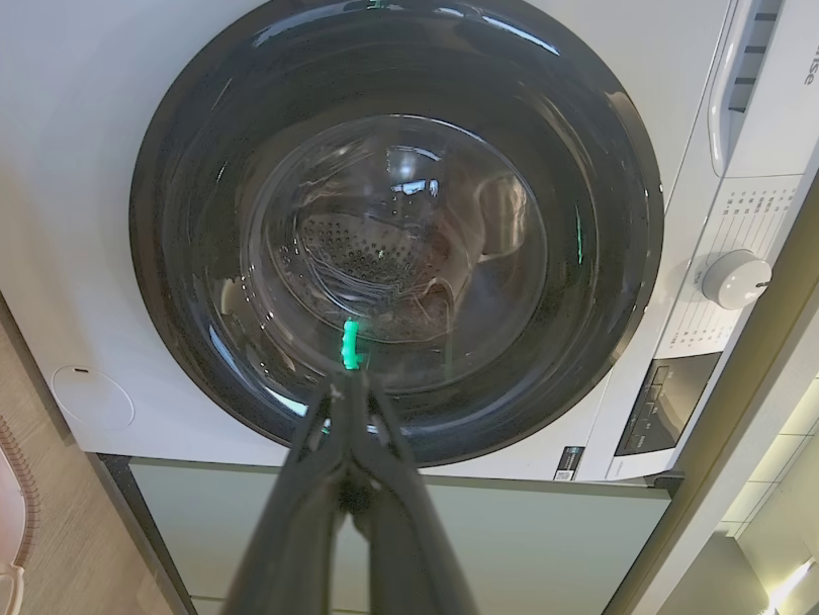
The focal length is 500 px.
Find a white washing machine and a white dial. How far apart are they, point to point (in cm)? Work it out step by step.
White washing machine: at (477, 164), depth ≈ 42.2 cm
White dial: at (738, 275), depth ≈ 41.8 cm
Gap across the image ≈ 24.4 cm
Depth gap = 42.2 − 41.8 = 0.4 cm
Straight-line distance = √(gap across the image² + depth gap²) = √(24.4² + 0.4²) = 24.4 cm
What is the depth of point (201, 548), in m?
0.847
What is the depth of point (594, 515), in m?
0.666
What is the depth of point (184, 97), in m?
0.381
